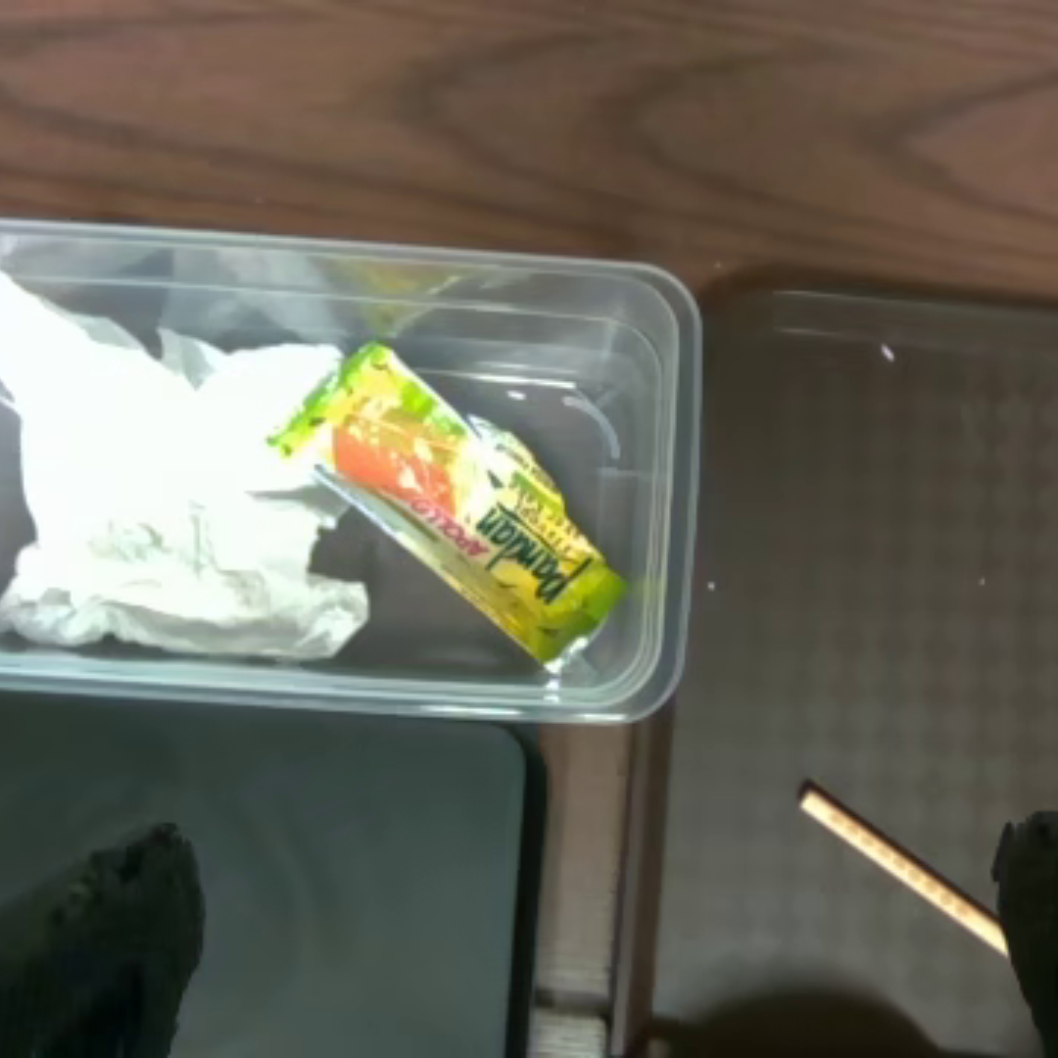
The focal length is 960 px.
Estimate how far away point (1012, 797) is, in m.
0.361
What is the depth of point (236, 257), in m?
0.307
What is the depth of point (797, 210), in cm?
39.3
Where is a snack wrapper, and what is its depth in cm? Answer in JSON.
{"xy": [430, 468], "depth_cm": 35.3}
